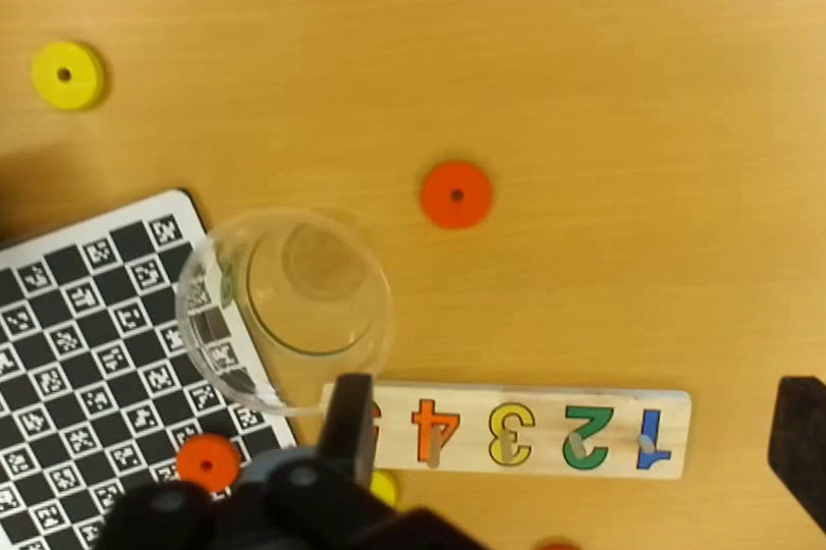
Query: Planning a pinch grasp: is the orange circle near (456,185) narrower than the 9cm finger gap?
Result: Yes
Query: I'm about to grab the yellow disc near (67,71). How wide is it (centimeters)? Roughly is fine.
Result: 4cm
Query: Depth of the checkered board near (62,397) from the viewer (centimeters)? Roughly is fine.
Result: 44cm
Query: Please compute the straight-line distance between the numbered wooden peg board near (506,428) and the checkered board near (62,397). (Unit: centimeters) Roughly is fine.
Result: 26cm
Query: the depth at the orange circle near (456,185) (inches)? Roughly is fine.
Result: 16in
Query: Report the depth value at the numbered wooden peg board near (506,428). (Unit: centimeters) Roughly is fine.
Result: 44cm
